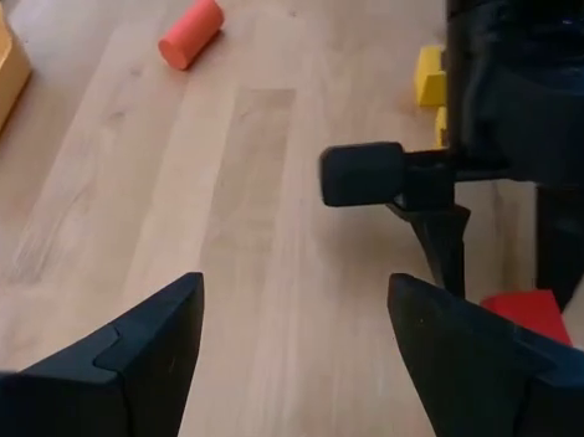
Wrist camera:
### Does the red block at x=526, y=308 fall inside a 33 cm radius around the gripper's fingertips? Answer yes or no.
yes

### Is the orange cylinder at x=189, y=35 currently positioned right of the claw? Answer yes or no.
no

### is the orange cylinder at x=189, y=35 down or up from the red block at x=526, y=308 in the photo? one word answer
up

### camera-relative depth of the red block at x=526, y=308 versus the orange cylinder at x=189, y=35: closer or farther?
closer

